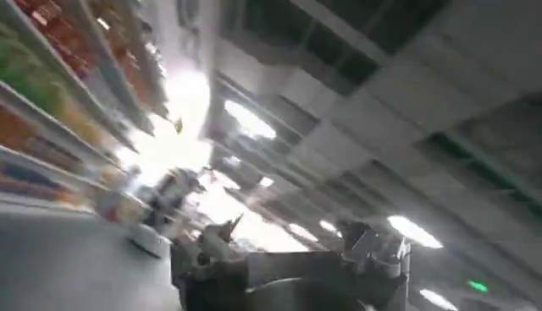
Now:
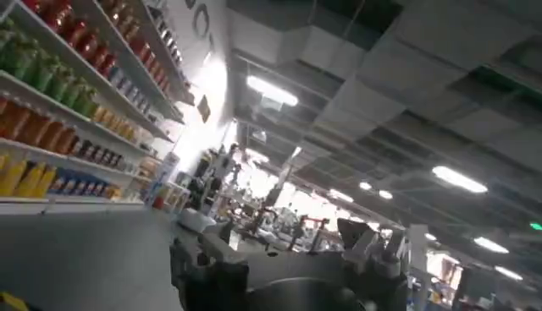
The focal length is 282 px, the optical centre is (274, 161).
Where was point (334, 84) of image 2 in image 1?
[309, 123]
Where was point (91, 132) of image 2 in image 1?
[51, 130]
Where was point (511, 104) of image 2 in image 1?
[463, 169]
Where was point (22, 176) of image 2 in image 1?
out of view
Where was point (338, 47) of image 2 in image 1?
[318, 91]
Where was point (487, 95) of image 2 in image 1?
[444, 158]
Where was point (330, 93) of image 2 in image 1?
[305, 131]
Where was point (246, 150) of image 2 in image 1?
[216, 174]
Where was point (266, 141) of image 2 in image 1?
[238, 168]
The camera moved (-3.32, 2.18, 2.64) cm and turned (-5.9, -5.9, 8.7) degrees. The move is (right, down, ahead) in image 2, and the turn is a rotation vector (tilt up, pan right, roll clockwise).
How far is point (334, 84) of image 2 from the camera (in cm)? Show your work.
Match in image 1: (309, 123)
Lens distortion: small
With the camera's turn undone = (309, 123) rotated by (5.9, 5.9, -8.7) degrees = (331, 85)
Shift in x = 331 - 334 = -3 px, too small to triangulate
Depth ≈ 634.1 cm
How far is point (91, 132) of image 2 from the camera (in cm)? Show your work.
Match in image 1: (51, 130)
Lens distortion: small
With the camera's turn undone = (51, 130) rotated by (5.9, 5.9, -8.7) degrees = (89, 134)
Shift in x = 89 - 91 = -2 px, too small to triangulate
Depth ≈ 250.7 cm
